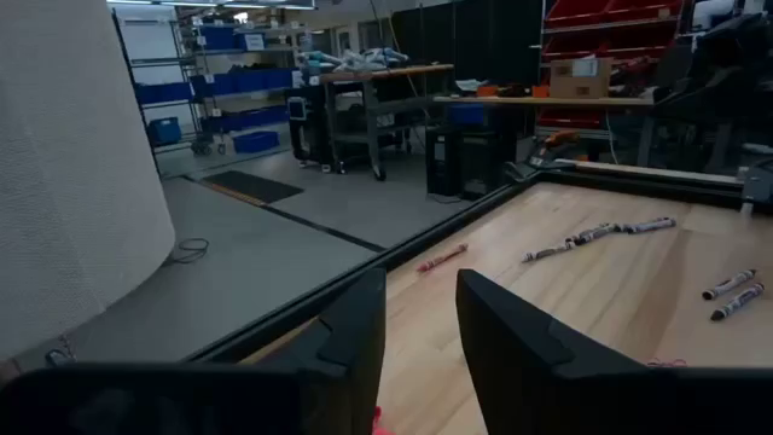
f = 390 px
With fingertips that can travel 1000 mm in a straight line, would the gripper manage to reach the red crayon at [460, 249]? Write 1 for yes and 0 for no.
1
In the picture, would the red crayon at [460, 249] be moved right or left to get to the grey crayon at [728, 284]?
Right
moving the gripper 600 mm forward: do the fingertips end up short of the grey crayon at [728, 284]? Write 1 for yes and 0 for no.
0
